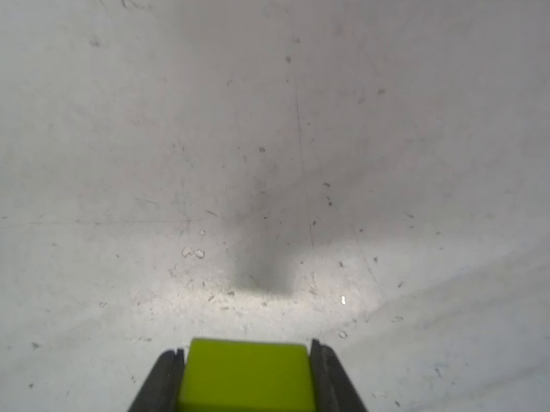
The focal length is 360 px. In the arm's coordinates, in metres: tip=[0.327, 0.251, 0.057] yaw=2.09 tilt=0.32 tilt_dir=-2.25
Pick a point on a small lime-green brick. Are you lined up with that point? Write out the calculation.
Small lime-green brick: at (246, 382)
Spot straight below the gripper: (247, 369)
Error right in the picture ≈ 0.002 m
Error up in the picture ≈ 0.007 m (measured parallel to the ground, though from here the point appears below the landing spot)
Picture right, in the arm's axes = (cos(yaw), sin(yaw)) = (cos(2.09), sin(2.09)) = (-0.496, 0.868)
Picture up, in the arm's axes = (-sin(yaw), cos(yaw)) = (-0.868, -0.496)
Move = error right * picture right + error up * picture up = 0.002 * (-0.496, 0.868) + 0.007 * (-0.868, -0.496) = (-0.007, -0.002) m
Target = tip + move = (0.327, 0.251) + (-0.007, -0.002) = (0.320, 0.249) m
Distance to move = sqrt((-0.007)^2 + (-0.002)^2) = 0.007 m
Lined up (within 0.02 m)? 0.007 < 0.02, so yes
